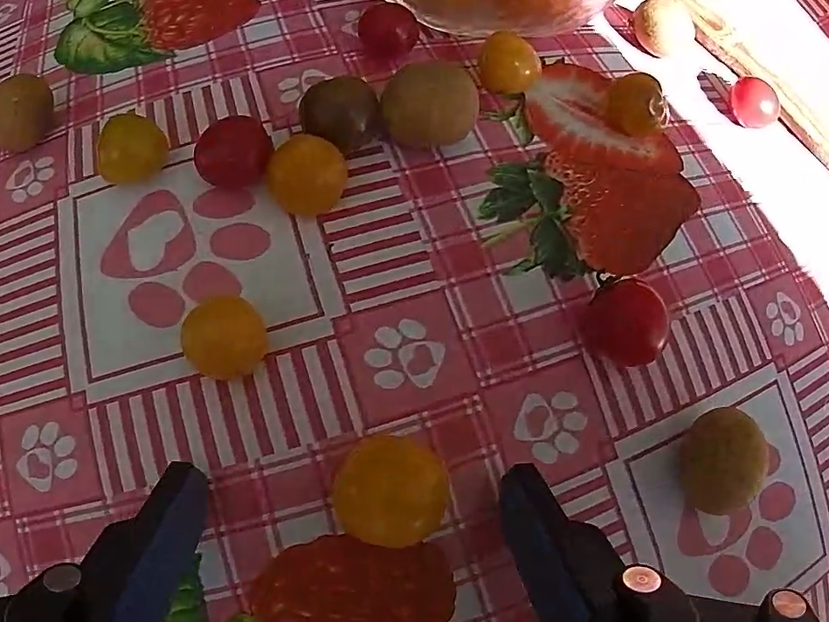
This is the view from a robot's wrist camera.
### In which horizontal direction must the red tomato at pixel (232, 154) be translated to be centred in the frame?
right

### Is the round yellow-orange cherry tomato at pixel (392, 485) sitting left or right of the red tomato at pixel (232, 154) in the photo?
right

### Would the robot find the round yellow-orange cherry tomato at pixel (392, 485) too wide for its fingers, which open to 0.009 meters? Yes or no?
yes

